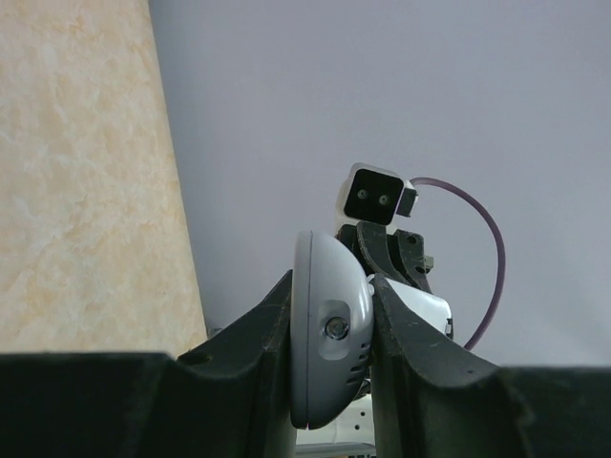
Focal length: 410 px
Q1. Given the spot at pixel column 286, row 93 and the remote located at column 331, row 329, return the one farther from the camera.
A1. The spot at pixel column 286, row 93.

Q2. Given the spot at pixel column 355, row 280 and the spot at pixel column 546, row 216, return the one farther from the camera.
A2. The spot at pixel column 546, row 216.

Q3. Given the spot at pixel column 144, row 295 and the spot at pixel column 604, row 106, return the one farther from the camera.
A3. The spot at pixel column 604, row 106.

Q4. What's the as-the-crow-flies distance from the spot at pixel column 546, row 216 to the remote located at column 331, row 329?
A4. 843 millimetres.

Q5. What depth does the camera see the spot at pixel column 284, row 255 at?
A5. 872 millimetres.

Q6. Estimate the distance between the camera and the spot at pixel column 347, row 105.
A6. 812 millimetres.

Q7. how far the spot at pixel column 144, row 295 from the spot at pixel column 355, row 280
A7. 605 millimetres.

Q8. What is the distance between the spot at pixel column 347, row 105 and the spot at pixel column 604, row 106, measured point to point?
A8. 496 millimetres.

